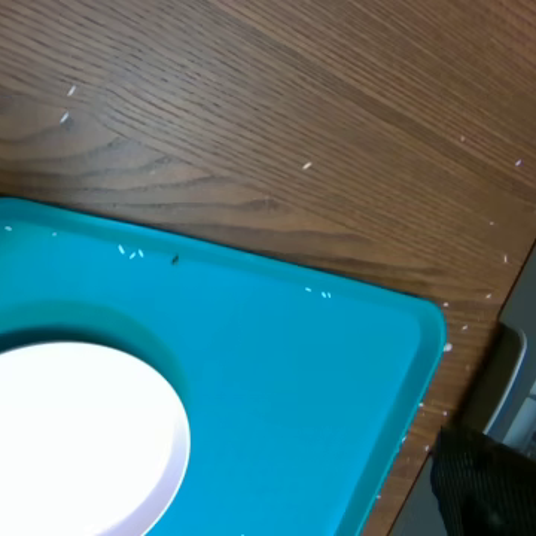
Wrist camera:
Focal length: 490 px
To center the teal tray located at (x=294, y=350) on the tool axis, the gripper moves 7 cm right and 15 cm down.
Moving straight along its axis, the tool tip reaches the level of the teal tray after 24 cm.
